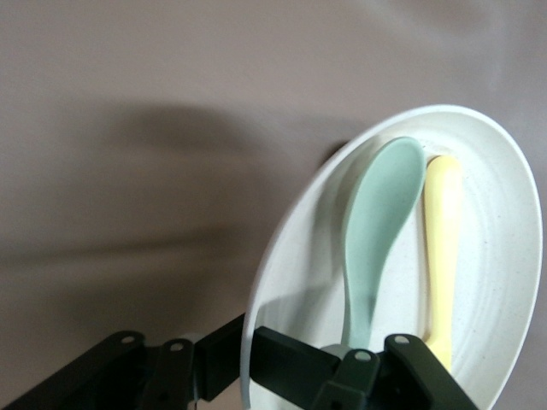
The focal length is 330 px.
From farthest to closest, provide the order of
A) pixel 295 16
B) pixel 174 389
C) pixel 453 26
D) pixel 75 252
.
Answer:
pixel 453 26 > pixel 295 16 > pixel 75 252 > pixel 174 389

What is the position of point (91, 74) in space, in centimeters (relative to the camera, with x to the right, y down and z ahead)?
(-11.5, -8.4, 20.5)

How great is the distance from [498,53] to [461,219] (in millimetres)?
341

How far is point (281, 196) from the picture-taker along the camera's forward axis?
0.30 metres

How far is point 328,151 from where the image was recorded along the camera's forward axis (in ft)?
1.02

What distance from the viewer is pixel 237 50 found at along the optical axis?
248mm

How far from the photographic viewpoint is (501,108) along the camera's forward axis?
44.0 centimetres

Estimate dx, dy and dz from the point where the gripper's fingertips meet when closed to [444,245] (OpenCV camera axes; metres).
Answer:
(0.104, -0.042, 0.019)

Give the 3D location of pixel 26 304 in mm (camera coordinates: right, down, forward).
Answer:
(-163, 62, 213)

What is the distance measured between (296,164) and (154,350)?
21.2 centimetres

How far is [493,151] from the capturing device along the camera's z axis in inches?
6.61

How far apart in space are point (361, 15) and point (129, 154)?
9.24 inches

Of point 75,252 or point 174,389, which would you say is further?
point 75,252

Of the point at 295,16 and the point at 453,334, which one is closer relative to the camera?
the point at 453,334

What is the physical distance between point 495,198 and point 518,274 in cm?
5.4

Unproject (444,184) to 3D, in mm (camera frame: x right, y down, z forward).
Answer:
(88, -13, 172)

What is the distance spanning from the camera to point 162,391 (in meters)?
0.09

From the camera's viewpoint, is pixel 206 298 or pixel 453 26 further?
pixel 453 26

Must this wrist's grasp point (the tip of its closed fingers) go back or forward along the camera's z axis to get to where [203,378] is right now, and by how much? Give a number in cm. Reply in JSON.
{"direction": "back", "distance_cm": 6.9}

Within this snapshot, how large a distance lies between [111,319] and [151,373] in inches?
6.54

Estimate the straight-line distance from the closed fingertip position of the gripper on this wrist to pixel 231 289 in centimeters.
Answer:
13.0

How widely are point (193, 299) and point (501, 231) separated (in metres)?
0.23

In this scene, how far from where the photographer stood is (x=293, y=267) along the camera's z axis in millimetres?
139

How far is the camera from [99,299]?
23.6cm

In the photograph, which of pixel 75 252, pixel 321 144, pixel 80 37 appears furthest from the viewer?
pixel 321 144

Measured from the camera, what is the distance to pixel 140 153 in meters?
0.23

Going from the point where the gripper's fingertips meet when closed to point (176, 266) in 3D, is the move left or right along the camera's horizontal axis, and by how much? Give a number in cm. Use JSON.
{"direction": "left", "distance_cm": 6.8}
